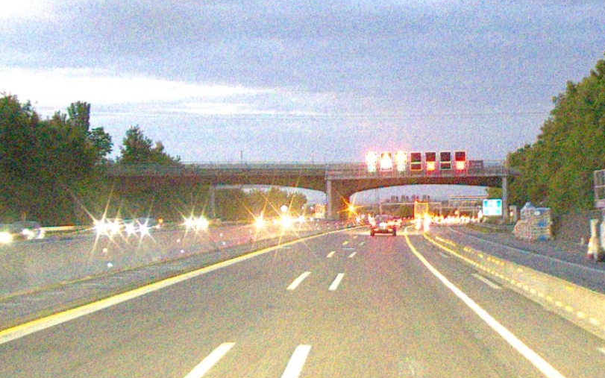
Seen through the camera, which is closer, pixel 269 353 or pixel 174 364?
pixel 174 364

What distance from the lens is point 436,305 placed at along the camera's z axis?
20232 mm

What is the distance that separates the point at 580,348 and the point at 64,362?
5.78 meters

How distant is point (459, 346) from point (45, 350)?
473 centimetres

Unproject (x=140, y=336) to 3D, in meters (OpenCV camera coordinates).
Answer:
(-2.00, 1.76, 15.15)

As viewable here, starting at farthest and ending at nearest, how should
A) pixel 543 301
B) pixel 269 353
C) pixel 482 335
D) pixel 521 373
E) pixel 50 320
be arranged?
pixel 543 301 > pixel 50 320 > pixel 482 335 > pixel 269 353 > pixel 521 373

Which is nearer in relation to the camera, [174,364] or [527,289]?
[174,364]

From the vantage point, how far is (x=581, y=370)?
1167cm

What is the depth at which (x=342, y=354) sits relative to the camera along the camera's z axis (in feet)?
43.5

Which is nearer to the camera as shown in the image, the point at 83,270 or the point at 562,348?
the point at 562,348

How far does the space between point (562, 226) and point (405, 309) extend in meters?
48.0

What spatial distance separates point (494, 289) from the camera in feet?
81.0

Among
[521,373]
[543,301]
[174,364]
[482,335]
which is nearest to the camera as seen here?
[521,373]

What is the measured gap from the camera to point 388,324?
55.5 ft

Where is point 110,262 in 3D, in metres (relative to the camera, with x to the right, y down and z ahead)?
(-4.51, 1.65, 28.72)

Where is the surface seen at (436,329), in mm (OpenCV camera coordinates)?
(1812, 1814, 16229)

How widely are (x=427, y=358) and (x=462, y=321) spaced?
15.3 feet

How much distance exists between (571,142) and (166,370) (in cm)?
6489

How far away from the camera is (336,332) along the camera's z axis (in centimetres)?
1576

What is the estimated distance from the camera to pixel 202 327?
16.4 m

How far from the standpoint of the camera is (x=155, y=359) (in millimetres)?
12715

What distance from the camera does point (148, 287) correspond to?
25.1m

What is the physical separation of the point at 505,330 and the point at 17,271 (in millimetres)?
9455
